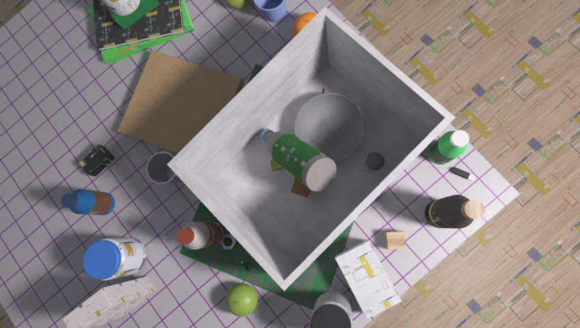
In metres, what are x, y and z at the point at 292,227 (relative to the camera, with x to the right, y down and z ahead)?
(0.005, 0.139, 0.878)

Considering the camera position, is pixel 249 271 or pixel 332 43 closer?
pixel 332 43

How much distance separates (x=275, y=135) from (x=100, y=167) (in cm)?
44.2

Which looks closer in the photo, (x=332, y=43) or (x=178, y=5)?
(x=332, y=43)

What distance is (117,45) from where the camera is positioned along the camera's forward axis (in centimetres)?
97.8

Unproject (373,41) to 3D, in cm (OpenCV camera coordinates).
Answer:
(39.2, -57.4, 186.2)

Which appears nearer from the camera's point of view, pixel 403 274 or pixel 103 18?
pixel 403 274

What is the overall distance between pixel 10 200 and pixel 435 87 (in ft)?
5.334

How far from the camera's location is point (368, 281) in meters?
0.782

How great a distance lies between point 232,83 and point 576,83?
158.9 cm

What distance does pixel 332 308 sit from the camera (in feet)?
2.318

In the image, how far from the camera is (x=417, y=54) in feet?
5.990

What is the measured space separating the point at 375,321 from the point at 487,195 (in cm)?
102.6

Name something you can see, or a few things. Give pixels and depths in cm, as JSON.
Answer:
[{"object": "box", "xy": [96, 160], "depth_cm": 93.5}, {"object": "bottle", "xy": [449, 147], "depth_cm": 74.2}]

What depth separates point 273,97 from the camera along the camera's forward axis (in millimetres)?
822

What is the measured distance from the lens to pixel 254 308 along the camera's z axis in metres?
0.831

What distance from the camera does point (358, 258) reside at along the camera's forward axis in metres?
0.791

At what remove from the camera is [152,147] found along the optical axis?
37.55 inches
